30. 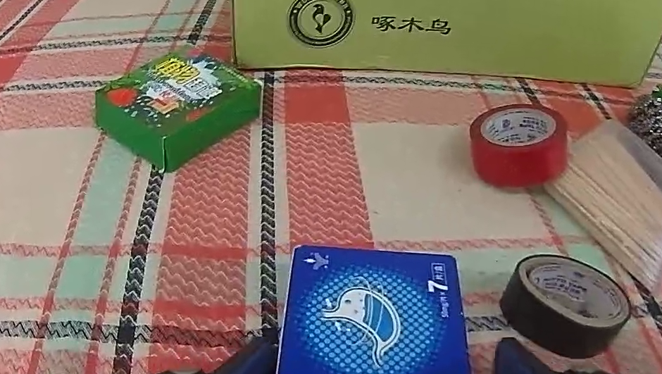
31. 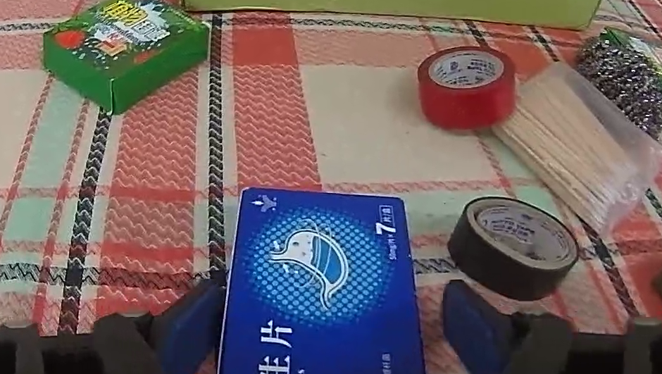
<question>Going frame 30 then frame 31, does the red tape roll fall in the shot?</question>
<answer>no</answer>
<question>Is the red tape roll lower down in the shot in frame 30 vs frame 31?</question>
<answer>yes</answer>
